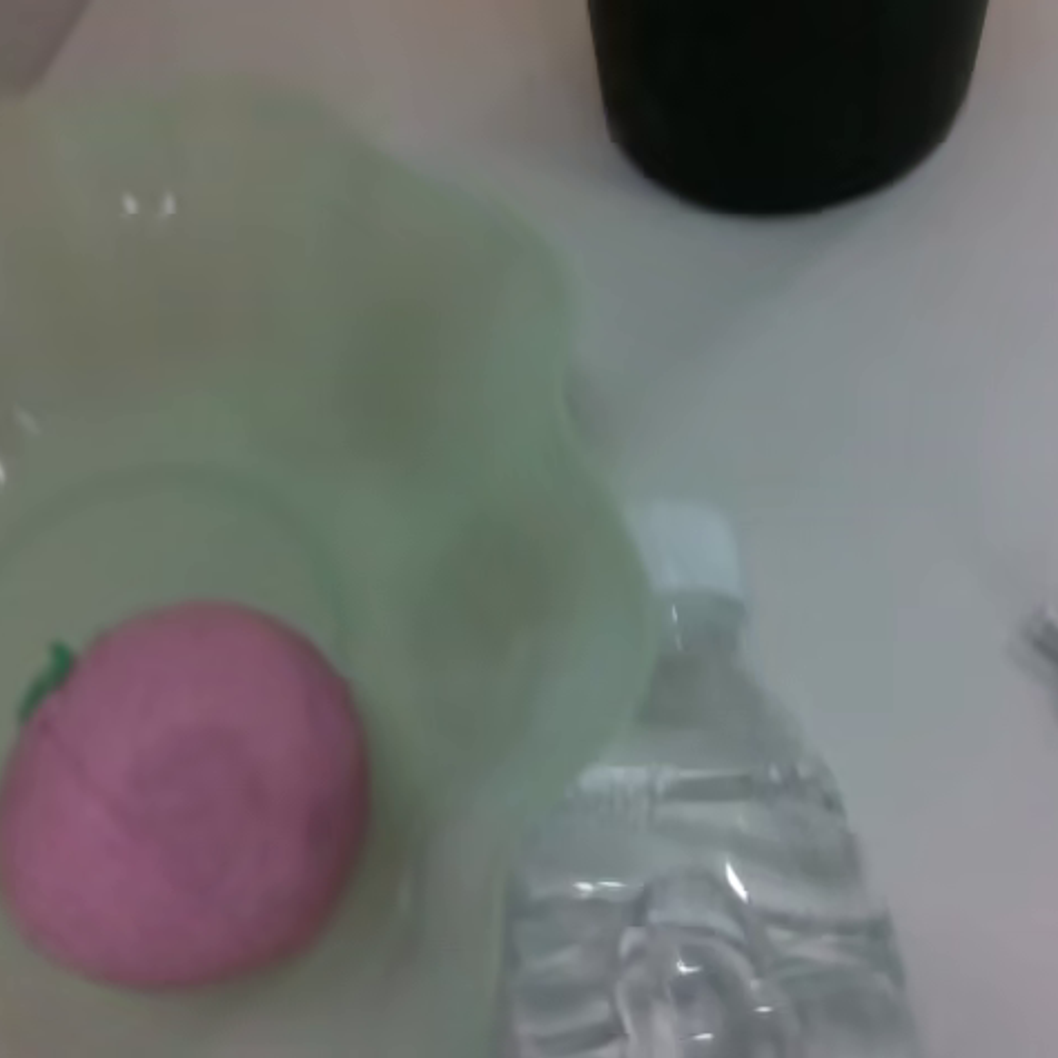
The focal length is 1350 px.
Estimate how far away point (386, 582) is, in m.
0.276
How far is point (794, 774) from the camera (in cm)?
24.6
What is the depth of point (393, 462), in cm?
28.1
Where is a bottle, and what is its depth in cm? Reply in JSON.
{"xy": [756, 105], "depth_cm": 25.6}
